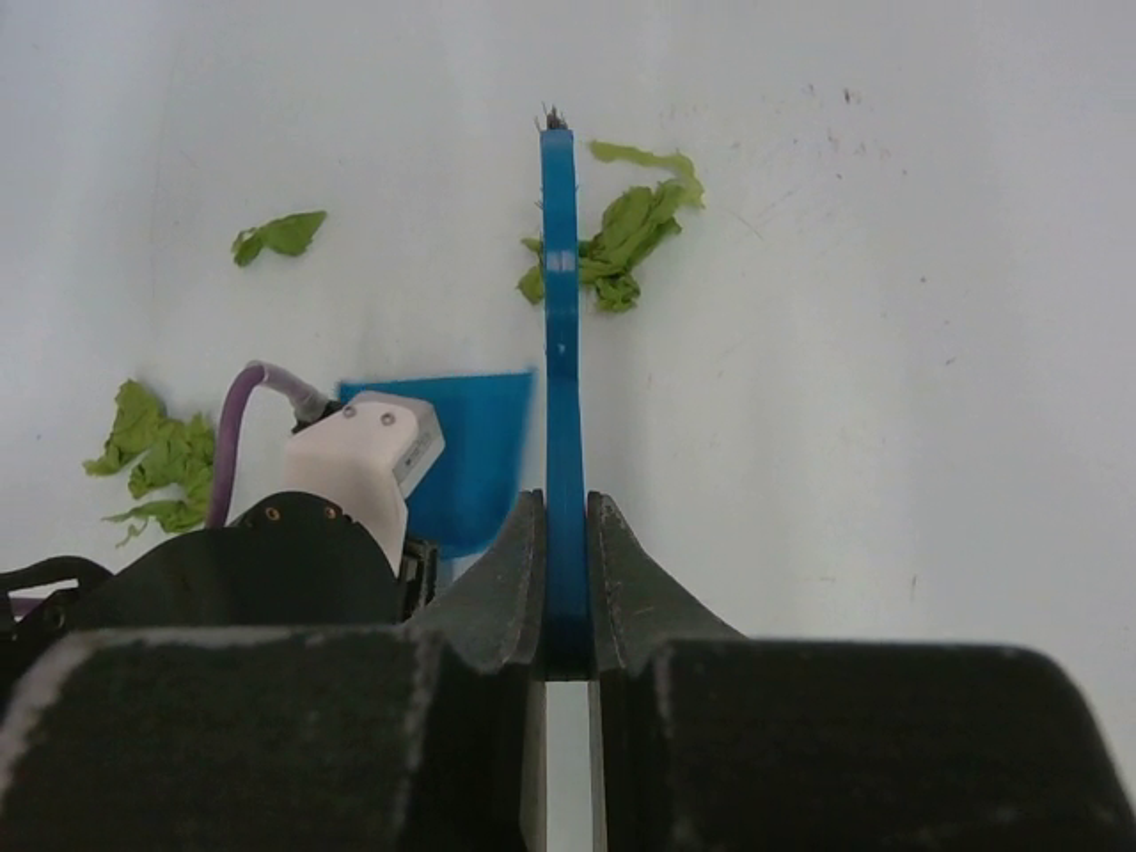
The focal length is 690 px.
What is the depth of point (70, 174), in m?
0.548
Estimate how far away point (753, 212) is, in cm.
40.7
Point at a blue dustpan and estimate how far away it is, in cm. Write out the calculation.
Pixel: (464, 497)
Endpoints: (436, 378), (446, 557)
Size in pixels = √((446 - 436)² + (557 - 378)²) = 179 px
Physical size ≈ 10.9 cm
Distance = focal length · physical size / size in pixels = 690 · 10.9 / 179 = 42.0 cm
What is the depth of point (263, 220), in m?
0.490
